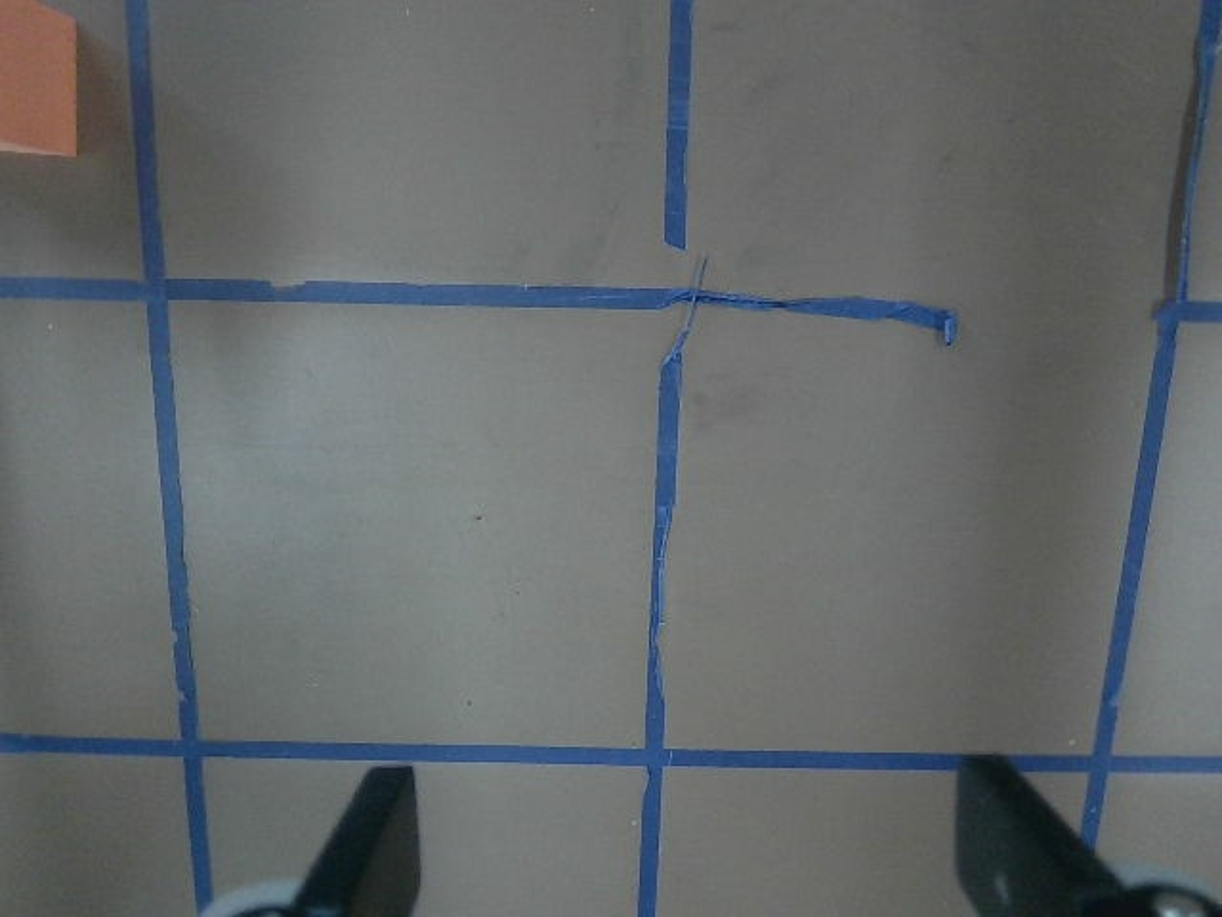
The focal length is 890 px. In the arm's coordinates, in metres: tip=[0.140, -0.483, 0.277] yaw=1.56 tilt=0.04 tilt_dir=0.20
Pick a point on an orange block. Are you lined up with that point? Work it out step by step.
Orange block: pixel (35, 33)
Going straight down, the gripper lands at: (638, 497)
Gap right in the picture ≈ -0.247 m
Gap up in the picture ≈ 0.211 m
Picture right, in the arm's axes = (cos(yaw), sin(yaw)) = (cos(1.56), sin(1.56)) = (0.011, 1.000)
Picture up, in the arm's axes = (-sin(yaw), cos(yaw)) = (-1.000, 0.011)
Move = gap right · picture right + gap up · picture up = -0.247 · (0.011, 1.000) + 0.211 · (-1.000, 0.011) = (-0.214, -0.245) m
Goal = tip + move = (0.140, -0.483) + (-0.214, -0.245) = (-0.074, -0.728) m
Distance to move = √((-0.214)² + (-0.245)²) = 0.325 m
Lined up (within 0.02 m)? 0.325 ≥ 0.02, so no
